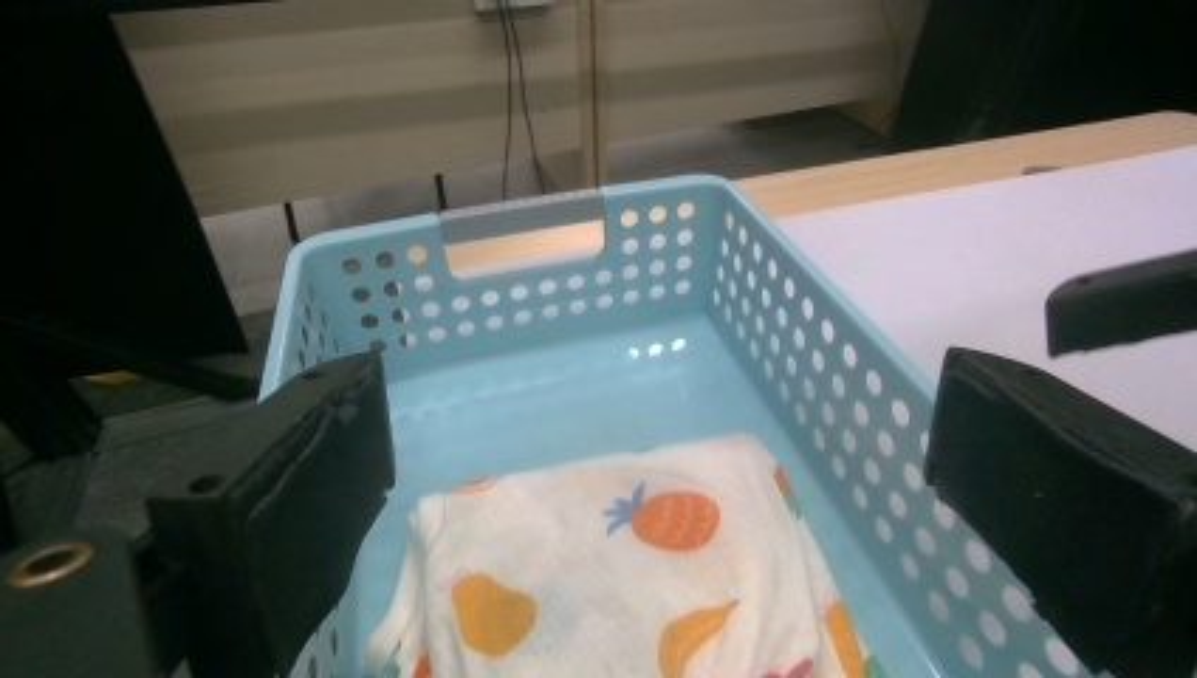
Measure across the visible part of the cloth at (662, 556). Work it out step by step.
Physical size ≈ 15.4 cm
Edge pixels: (405, 556), (822, 556)
Apparent size = 822 − 405 = 417 px
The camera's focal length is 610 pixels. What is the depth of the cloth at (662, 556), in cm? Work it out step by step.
Distance from the camera = focal length × physical size / apparent size = 610 × 15.4 / 417 = 22.5 cm
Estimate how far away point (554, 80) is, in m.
1.409
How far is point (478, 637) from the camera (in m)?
0.192
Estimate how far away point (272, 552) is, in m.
0.064
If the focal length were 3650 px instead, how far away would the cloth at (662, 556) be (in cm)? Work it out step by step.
Distance from the camera = focal length × physical size / apparent size = 3650 × 15.4 / 417 = 134.8 cm
